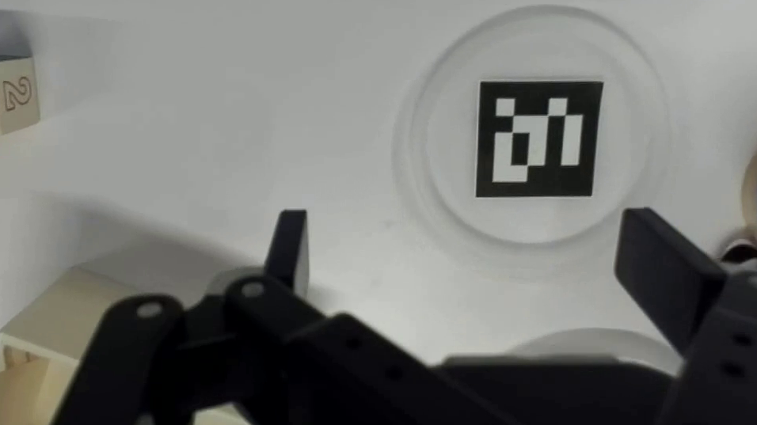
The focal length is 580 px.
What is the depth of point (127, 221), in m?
0.282
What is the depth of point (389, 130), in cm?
27.0
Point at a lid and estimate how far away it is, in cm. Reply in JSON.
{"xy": [533, 136], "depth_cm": 27.0}
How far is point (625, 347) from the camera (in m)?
0.294
